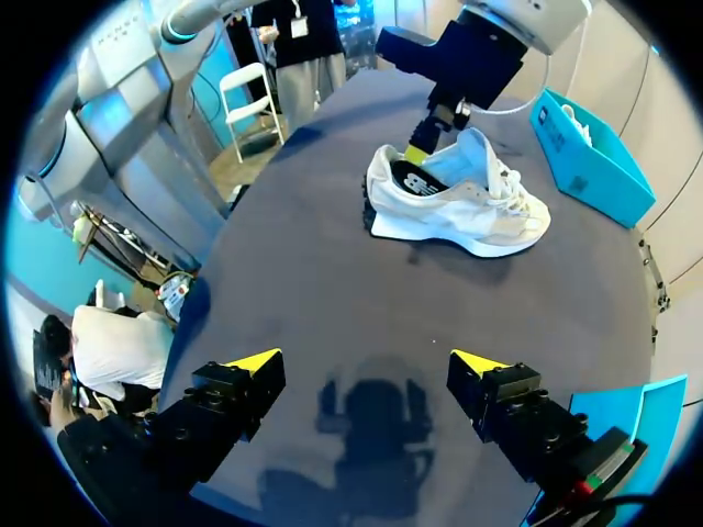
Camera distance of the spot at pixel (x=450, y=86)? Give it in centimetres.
~13cm
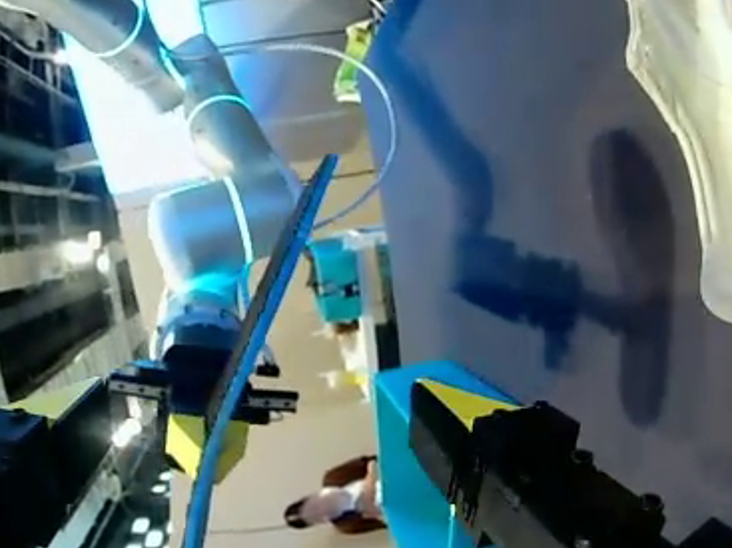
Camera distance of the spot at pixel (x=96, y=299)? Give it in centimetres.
~543cm
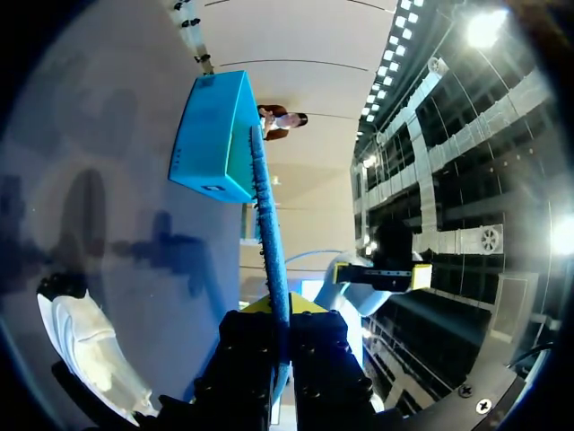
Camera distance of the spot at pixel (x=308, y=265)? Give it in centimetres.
~234cm
